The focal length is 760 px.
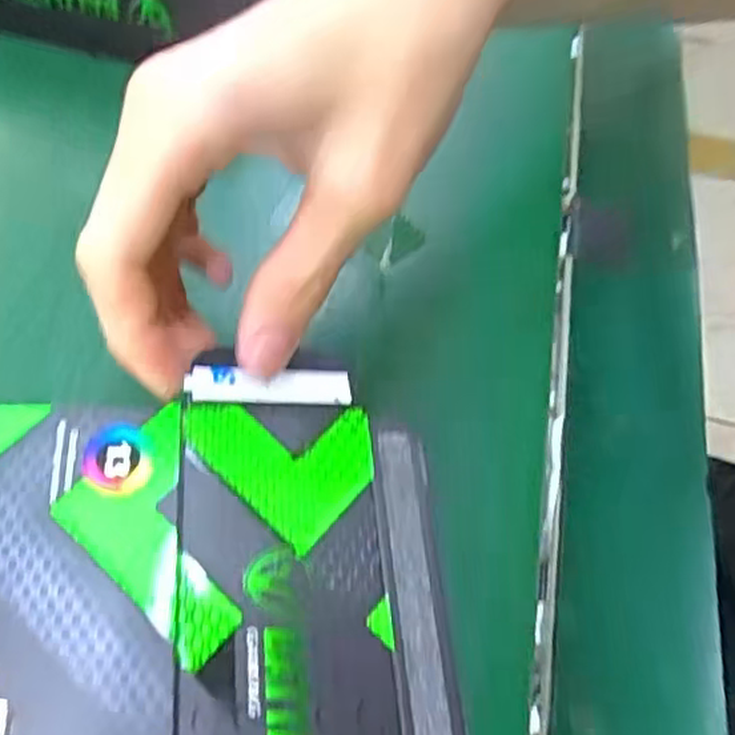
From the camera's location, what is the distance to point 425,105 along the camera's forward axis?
7.17 inches

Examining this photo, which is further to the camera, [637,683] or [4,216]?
[4,216]

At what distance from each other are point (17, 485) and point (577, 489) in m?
0.18

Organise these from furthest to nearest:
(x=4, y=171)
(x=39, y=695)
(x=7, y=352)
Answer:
(x=4, y=171) → (x=7, y=352) → (x=39, y=695)

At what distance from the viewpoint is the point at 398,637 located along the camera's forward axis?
0.638 feet

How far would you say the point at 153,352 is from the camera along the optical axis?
19.7 centimetres

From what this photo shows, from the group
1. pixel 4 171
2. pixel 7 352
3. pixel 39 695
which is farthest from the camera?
pixel 4 171

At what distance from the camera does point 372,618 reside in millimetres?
195

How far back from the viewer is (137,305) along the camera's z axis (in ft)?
0.61

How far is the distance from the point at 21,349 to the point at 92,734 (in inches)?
5.92

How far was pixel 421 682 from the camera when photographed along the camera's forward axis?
0.19 metres

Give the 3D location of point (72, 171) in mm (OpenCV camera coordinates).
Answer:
(-125, -83, 305)

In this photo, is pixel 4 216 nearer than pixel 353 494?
No

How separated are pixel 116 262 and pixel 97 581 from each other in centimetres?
7.7

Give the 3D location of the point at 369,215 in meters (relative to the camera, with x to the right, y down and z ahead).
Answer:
(0.000, -0.038, 0.188)

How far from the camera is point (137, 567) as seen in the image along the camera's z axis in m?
0.18

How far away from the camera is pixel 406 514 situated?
20.9cm

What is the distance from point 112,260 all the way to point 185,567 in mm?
78

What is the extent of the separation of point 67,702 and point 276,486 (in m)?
0.07

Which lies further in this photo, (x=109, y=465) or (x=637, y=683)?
(x=637, y=683)

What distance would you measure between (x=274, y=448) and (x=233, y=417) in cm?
1.4

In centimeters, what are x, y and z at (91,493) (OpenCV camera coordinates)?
(-7.0, 3.2, 18.9)

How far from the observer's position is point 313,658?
18.6cm
